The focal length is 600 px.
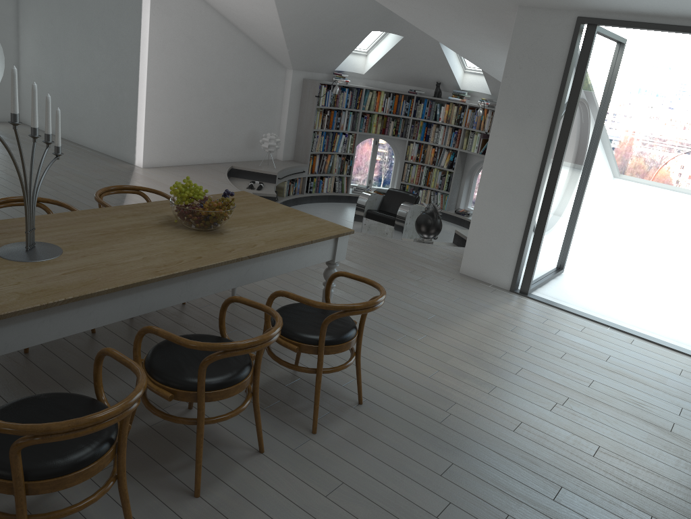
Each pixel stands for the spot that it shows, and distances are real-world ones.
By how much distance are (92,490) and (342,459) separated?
43.7 inches

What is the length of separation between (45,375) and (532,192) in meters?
4.03

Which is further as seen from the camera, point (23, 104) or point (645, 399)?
point (23, 104)

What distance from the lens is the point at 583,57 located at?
4.88 m

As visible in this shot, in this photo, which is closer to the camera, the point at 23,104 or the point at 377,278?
the point at 377,278

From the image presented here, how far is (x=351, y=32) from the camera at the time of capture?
28.9 feet

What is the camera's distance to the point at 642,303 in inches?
227

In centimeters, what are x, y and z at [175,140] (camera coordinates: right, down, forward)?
(-236, -141, 833)

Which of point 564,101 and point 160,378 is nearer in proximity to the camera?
point 160,378

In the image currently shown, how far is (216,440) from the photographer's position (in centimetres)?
288

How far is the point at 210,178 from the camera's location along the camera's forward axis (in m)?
8.06

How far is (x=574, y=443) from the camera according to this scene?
3.31 metres

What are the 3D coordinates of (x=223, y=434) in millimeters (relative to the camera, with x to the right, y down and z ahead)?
(-597, 947, 2933)

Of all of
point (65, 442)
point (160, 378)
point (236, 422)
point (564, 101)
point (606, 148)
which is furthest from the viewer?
point (606, 148)

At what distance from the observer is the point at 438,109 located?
1033 cm

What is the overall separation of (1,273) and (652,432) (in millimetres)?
3545

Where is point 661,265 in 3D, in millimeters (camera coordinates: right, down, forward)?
(3816, 286, 7221)

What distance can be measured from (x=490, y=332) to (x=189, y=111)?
561 cm

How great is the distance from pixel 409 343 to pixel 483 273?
5.80ft

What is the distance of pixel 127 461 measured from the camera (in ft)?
8.72

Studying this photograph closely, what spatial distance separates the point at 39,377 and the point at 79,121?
21.5 feet

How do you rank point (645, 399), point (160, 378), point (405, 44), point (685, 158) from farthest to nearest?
1. point (685, 158)
2. point (405, 44)
3. point (645, 399)
4. point (160, 378)

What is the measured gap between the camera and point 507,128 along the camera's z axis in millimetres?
5319
